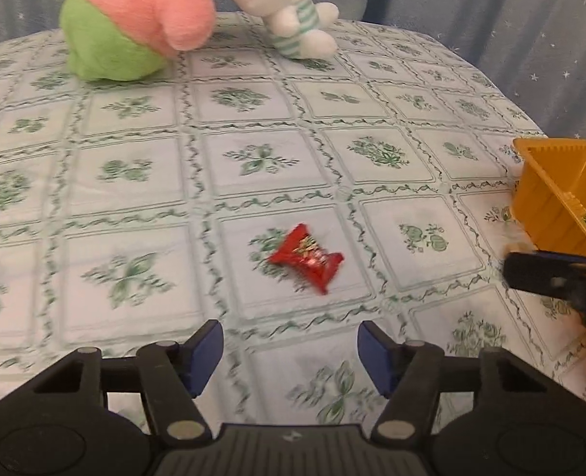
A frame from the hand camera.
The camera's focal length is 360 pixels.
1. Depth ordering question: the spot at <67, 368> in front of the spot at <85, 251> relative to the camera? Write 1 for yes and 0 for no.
1
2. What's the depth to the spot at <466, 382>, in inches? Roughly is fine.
Around 3 in.
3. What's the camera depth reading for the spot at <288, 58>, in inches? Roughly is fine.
Around 15 in.
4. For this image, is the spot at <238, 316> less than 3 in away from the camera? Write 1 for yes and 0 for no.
0
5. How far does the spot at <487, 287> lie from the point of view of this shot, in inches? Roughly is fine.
Around 9 in.
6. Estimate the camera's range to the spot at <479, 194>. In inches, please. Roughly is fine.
Around 12 in.
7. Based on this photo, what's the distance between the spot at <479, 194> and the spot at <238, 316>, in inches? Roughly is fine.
Around 9 in.
